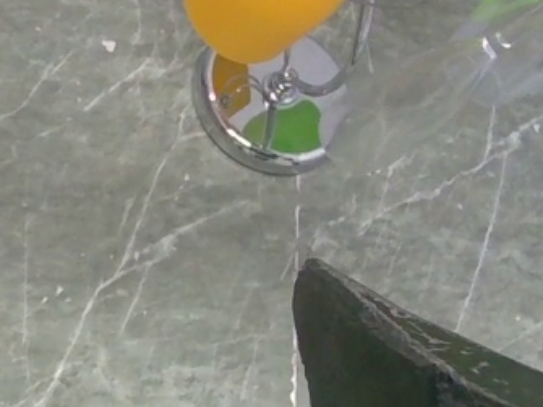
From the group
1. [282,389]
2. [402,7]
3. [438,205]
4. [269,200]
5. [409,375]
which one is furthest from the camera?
[402,7]

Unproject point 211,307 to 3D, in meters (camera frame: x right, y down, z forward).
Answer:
(-0.049, 0.081, 0.557)

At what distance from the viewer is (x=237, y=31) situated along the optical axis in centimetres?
40.2

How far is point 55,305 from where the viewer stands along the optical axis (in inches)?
19.87

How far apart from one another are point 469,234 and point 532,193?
0.303 ft

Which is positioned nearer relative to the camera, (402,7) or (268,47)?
(268,47)

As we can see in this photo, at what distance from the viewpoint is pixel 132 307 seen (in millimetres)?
529

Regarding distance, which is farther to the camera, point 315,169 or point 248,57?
point 315,169

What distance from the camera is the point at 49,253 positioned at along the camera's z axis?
51.5 cm

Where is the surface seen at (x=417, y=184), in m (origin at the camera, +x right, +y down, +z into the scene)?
(0.128, -0.019, 0.681)

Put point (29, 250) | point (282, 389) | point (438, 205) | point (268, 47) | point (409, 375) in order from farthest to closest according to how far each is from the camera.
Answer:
point (438, 205) → point (282, 389) → point (29, 250) → point (268, 47) → point (409, 375)

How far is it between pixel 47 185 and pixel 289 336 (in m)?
0.227

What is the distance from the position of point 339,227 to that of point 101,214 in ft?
0.687

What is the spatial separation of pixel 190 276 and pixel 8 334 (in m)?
0.149

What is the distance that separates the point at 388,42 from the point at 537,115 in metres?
0.171

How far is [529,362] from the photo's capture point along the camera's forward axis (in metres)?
0.663

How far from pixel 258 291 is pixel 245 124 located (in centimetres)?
14.1

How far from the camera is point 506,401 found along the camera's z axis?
7.9 cm

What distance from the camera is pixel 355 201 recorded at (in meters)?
0.646

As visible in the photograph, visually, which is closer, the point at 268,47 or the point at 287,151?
the point at 268,47

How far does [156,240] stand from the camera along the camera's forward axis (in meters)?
0.556

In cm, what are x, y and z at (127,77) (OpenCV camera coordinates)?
(-12.5, -11.0, 59.3)

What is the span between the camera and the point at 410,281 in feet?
2.104
